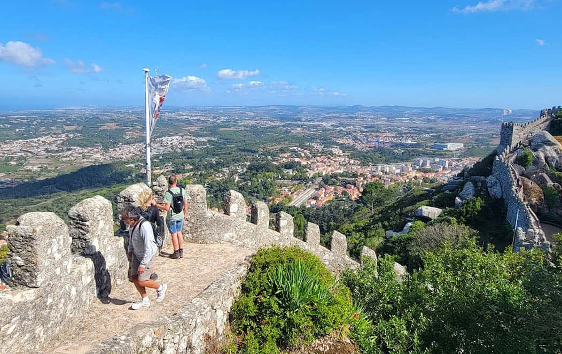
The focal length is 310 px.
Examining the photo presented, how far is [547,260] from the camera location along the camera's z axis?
754 cm

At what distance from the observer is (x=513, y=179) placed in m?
19.7

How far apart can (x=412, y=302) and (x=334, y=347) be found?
10.0ft

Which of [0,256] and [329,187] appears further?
[329,187]

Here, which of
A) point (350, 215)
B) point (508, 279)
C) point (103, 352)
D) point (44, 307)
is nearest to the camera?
point (103, 352)

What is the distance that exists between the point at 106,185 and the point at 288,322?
2058 inches

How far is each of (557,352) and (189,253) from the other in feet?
23.3

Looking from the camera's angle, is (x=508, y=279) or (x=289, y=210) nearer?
(x=508, y=279)

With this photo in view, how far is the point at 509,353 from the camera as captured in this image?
4.85m

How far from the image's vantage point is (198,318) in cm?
420

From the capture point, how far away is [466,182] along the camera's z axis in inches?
1117

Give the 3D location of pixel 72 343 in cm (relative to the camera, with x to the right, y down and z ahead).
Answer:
(-253, 204, 423)

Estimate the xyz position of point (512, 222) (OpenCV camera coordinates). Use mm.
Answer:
(14135, 2769, 17724)

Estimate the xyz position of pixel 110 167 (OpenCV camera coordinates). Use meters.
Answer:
(-30.88, -1.86, 61.49)

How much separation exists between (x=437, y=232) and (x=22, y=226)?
19234 millimetres

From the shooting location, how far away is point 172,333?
12.3ft

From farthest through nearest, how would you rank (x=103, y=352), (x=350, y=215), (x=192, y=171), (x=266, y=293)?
(x=192, y=171), (x=350, y=215), (x=266, y=293), (x=103, y=352)

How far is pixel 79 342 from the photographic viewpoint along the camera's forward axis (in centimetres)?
424

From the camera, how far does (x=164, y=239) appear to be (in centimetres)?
716

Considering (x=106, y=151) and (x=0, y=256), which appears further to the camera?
(x=106, y=151)

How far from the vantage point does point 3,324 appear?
362 centimetres

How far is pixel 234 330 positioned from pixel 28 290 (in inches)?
103

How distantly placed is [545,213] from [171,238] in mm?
22434
